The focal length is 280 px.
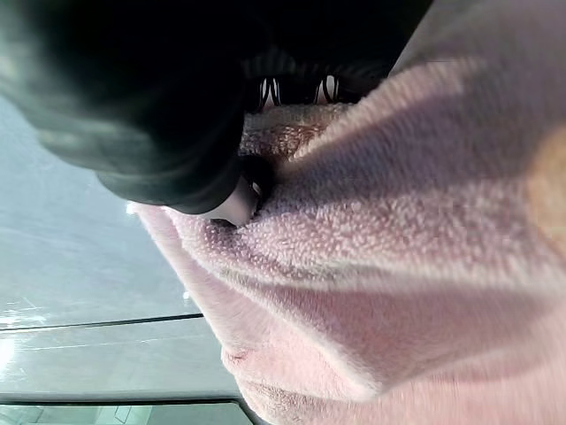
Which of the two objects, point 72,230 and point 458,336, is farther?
point 72,230

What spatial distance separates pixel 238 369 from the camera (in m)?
0.149

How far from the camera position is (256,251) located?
81 mm

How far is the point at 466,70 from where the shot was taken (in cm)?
8.6

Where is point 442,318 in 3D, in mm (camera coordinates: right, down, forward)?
(66, 35, 107)

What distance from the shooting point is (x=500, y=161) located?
9.0 centimetres

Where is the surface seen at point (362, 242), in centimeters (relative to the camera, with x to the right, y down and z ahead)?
(3.0, 0.5, 9.0)

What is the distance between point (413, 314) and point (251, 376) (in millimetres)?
89

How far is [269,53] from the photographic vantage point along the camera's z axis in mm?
78

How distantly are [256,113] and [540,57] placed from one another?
85 mm

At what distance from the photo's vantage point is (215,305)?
128mm

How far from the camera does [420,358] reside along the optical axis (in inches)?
4.36

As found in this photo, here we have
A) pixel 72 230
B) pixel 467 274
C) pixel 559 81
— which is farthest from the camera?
pixel 72 230

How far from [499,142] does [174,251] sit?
0.116 m

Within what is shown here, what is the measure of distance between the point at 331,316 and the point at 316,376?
0.049 m

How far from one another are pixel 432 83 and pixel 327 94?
32 millimetres

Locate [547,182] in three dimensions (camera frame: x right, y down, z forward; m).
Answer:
(0.086, -0.013, 0.086)

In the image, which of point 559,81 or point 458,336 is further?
point 458,336

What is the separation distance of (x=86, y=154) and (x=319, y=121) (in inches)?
2.64

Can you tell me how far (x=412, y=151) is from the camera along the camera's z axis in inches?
3.64

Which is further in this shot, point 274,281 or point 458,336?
point 458,336

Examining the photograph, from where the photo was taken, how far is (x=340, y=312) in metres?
0.092

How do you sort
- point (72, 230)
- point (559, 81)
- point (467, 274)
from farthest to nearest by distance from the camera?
point (72, 230)
point (467, 274)
point (559, 81)
